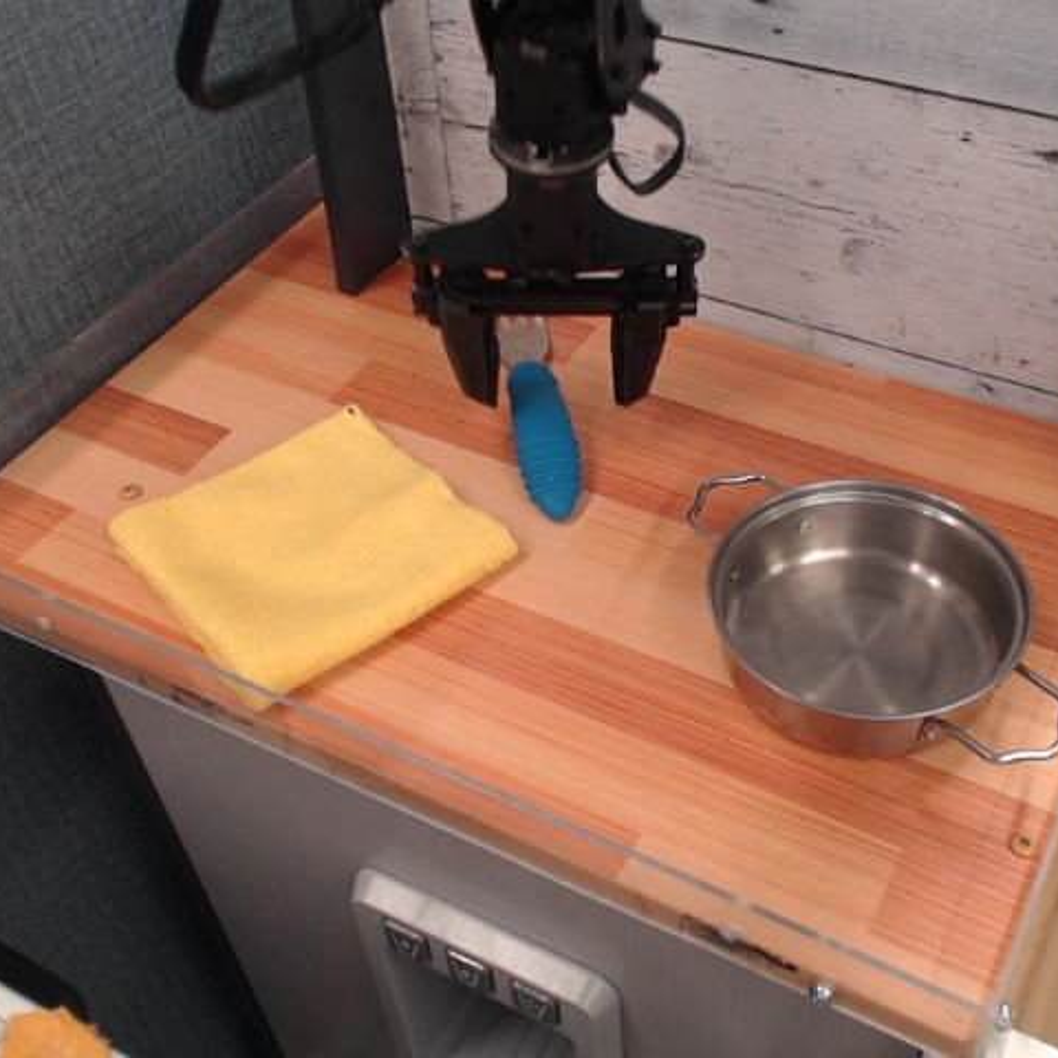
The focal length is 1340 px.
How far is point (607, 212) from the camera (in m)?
0.472
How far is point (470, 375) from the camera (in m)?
0.487
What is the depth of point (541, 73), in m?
0.397
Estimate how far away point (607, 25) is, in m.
0.379
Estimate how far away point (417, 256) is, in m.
0.454
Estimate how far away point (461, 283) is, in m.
0.464
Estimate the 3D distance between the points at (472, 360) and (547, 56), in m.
0.122
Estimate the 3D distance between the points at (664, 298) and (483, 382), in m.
0.075
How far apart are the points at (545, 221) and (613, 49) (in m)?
0.066
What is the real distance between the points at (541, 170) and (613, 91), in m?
0.033
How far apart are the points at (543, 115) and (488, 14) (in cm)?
3.3
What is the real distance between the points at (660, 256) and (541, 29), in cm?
8.8
